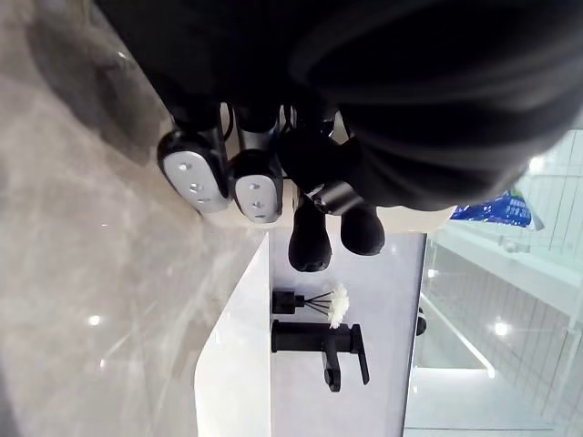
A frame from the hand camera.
In terms of distance from the camera, does the spot at pixel (485, 182) exceed the spot at pixel (347, 403)?
A) Yes
B) No
B)
the spot at pixel (217, 105) further than 7 centimetres from cam
A) Yes
B) No
A)
distance the spot at pixel (417, 254) and the spot at pixel (209, 86)
A) 55.3 centimetres
B) 121.1 centimetres
A)
What's the depth of the spot at pixel (417, 254) in this frame?
A) 12.5 centimetres
B) 26.2 centimetres
C) 55.2 centimetres
D) 116.1 centimetres
C)
Estimate the distance from the camera to the spot at pixel (155, 157).
A) 2.4 centimetres
B) 5.0 centimetres
C) 10.6 centimetres
D) 1.1 centimetres
C)
The spot at pixel (112, 121) is less than 6 centimetres from camera, true?
A) Yes
B) No
B)
Next, the distance between the spot at pixel (347, 403) and the spot at pixel (155, 157).
A) 40.3 centimetres
B) 68.4 centimetres
B)
Camera distance of the spot at pixel (209, 86)?
A) 12.8 centimetres
B) 7.0 centimetres
B)
